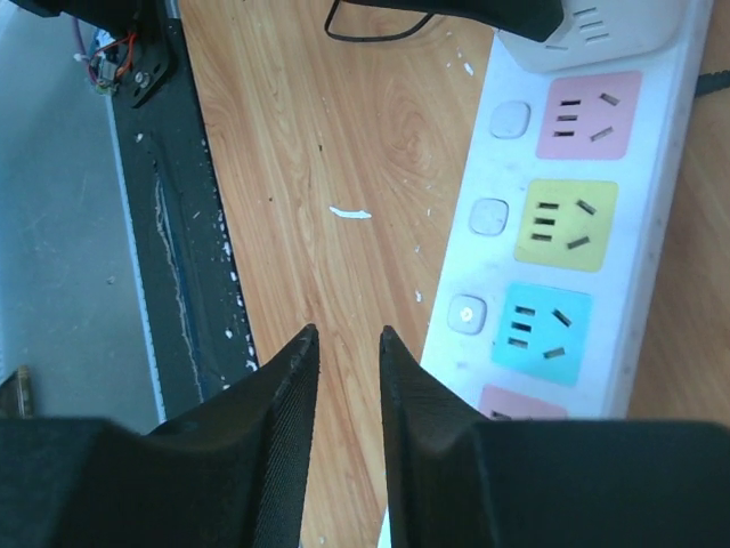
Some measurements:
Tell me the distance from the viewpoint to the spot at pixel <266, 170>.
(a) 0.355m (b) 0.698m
a
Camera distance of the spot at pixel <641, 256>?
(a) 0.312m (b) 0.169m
b
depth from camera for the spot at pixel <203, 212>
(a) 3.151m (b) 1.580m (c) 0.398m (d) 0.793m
c
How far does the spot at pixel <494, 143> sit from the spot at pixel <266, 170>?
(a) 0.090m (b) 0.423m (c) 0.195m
c
